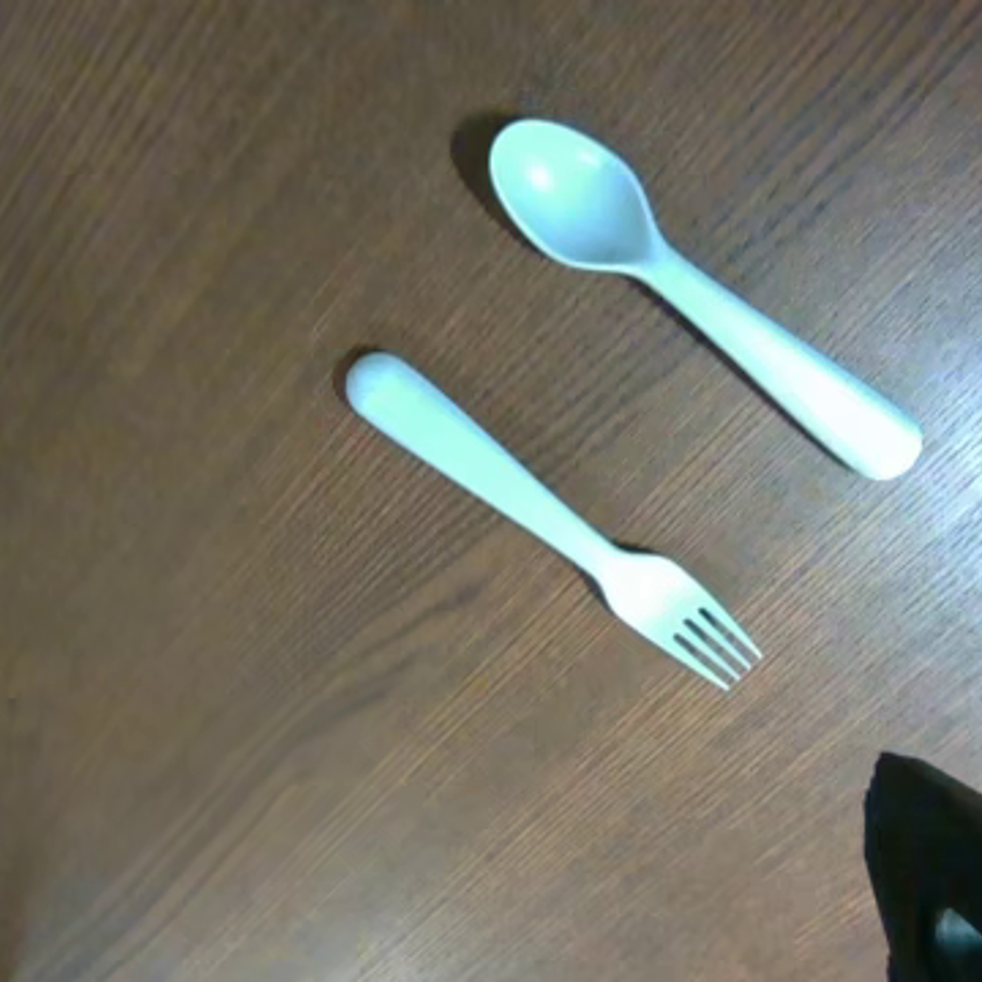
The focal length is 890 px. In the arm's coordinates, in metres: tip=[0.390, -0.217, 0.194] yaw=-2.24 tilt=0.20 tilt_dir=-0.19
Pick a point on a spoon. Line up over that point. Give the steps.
Spoon: pixel (568, 186)
Going straight down, the gripper lands at: (455, 447)
Error right in the picture ≈ 0.032 m
Error up in the picture ≈ 0.079 m
Picture right, in the arm's axes = (cos(yaw), sin(yaw)) = (cos(-2.24), sin(-2.24)) = (-0.620, -0.784)
Picture up, in the arm's axes = (-sin(yaw), cos(yaw)) = (0.784, -0.620)
Move = error right × picture right + error up × picture up = 0.032 × (-0.620, -0.784) + 0.079 × (0.784, -0.620) = (0.042, -0.074) m
New position = tip + move = (0.390, -0.217) + (0.042, -0.074) = (0.432, -0.291) m
Length of the move = √(0.042² + (-0.074)²) = 0.085 m
Lined up to begin with (within 0.02 m)? 0.085 ≥ 0.02, so no
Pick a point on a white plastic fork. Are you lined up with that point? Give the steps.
White plastic fork: pixel (653, 590)
Going straight down, the gripper lands at: (455, 447)
Error right in the picture ≈ 0.066 m
Error up in the picture ≈ -0.048 m
Picture right, in the arm's axes = (cos(yaw), sin(yaw)) = (cos(-2.24), sin(-2.24)) = (-0.620, -0.784)
Picture up, in the arm's axes = (-sin(yaw), cos(yaw)) = (0.784, -0.620)
Move = error right × picture right + error up × picture up = 0.066 × (-0.620, -0.784) + (-0.048) × (0.784, -0.620) = (-0.079, -0.022) m
New position = tip + move = (0.390, -0.217) + (-0.079, -0.022) = (0.311, -0.239) m
Length of the move = √((-0.079)² + (-0.022)²) = 0.082 m
Lined up (within 0.02 m)? 0.082 ≥ 0.02, so no
